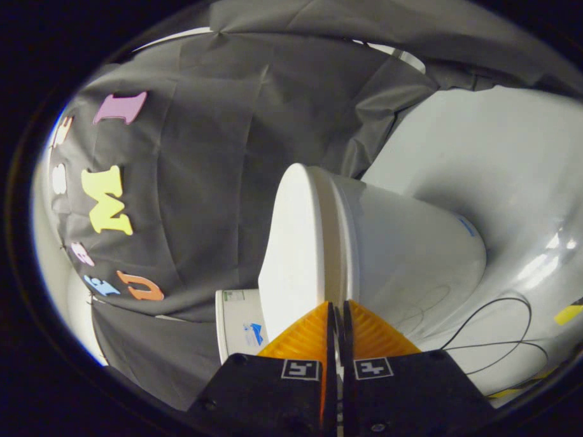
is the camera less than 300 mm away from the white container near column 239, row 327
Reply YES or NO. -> NO.
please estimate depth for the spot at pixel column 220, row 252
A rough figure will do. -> 1133 mm.
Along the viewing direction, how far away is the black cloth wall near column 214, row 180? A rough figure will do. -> 882 mm.
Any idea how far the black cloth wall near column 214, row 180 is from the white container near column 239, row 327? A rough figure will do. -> 698 mm.
